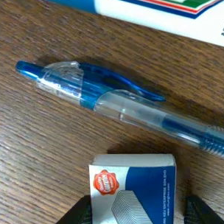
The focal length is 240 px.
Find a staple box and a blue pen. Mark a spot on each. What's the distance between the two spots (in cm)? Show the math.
Staple box: pixel (132, 200), depth: about 8.3 cm
Blue pen: pixel (187, 125), depth: about 8.7 cm
Gap across the image: about 3.3 cm
Depth gap = 8.7 - 8.3 = 0.4 cm
Straight-line distance = sqrt(gap across the image^2 + depth gap^2) = sqrt(3.3^2 + 0.4^2) = 3.3 cm
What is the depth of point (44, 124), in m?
0.101
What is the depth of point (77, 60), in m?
0.096
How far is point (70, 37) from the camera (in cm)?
9.4
